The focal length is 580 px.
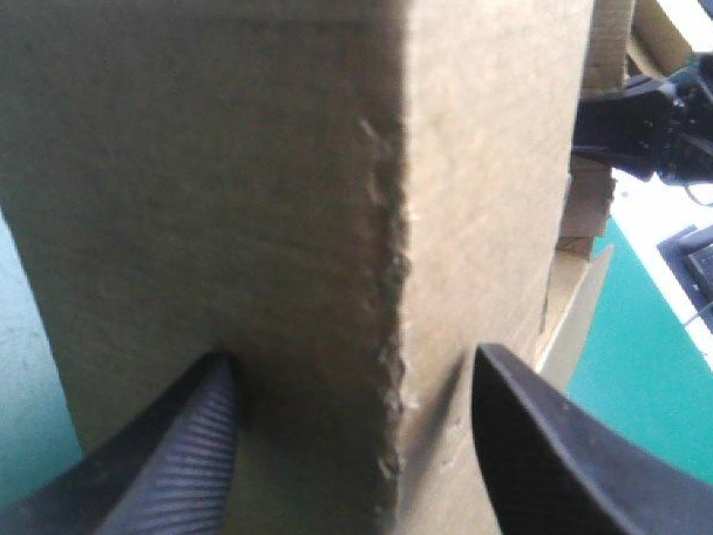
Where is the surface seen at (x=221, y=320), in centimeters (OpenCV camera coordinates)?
(-2.7, 1.1, 11.5)

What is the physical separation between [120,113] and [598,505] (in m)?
0.10

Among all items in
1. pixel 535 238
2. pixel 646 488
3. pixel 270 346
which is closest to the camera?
pixel 646 488

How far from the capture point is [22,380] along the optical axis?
35.2 cm

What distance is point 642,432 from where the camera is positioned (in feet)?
2.27

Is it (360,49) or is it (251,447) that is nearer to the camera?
(360,49)

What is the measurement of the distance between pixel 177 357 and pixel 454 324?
6.1cm

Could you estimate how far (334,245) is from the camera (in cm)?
9.1

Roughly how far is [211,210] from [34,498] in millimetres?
51

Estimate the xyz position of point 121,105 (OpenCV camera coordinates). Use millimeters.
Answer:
(-42, -29, 103)

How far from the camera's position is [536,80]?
0.13m

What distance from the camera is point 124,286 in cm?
12.9

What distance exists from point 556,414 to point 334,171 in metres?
0.05

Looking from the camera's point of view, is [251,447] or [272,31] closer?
[272,31]

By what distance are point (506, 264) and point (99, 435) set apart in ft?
0.42

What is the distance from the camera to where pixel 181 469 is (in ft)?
0.28

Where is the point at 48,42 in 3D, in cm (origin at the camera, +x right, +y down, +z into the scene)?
(-5.8, -4.2, 10.7)

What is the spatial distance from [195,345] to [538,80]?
0.318 ft

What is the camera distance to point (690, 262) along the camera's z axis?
915 millimetres

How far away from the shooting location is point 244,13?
81mm

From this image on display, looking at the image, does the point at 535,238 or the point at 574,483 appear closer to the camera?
the point at 574,483

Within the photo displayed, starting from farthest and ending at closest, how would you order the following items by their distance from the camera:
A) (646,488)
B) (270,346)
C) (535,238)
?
1. (535,238)
2. (270,346)
3. (646,488)

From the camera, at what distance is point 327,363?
0.338 ft
